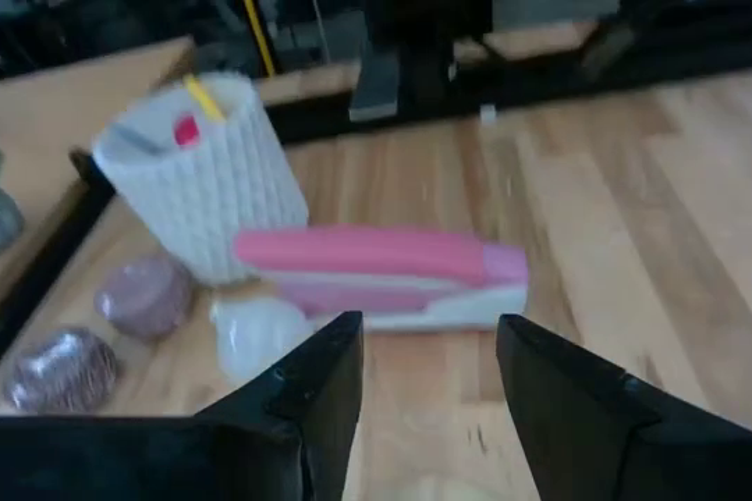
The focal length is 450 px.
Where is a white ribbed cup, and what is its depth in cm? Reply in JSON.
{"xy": [209, 188], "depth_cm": 30.6}
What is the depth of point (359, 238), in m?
0.264
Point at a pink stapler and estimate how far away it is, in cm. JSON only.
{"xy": [429, 280], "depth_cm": 26.2}
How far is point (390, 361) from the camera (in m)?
0.286
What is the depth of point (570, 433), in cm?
7.1
